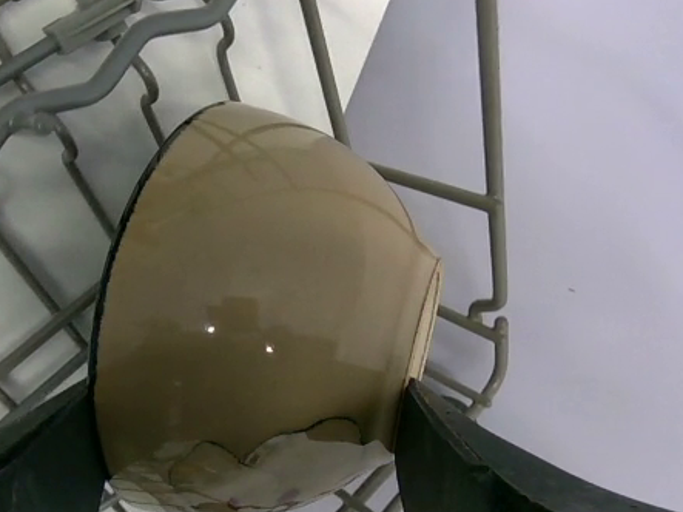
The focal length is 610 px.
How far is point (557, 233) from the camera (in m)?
0.225
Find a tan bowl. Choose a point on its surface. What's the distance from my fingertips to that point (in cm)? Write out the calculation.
Where the fingertips would meet: pixel (250, 388), depth ≈ 14.9 cm
Tan bowl: pixel (269, 299), depth ≈ 11.5 cm
Ahead = object depth − fingertip depth = 11.5 − 14.9 = -3.4 cm
Right of the fingertips ≈ 0.5 cm
Down from the fingertips ≈ -2.1 cm
Straight-line distance = √(ahead² + right² + down²) = √((-3.4)² + 0.5² + (-2.1)²) = 4.0 cm
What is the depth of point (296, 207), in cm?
12.1
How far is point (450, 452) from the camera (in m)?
0.099
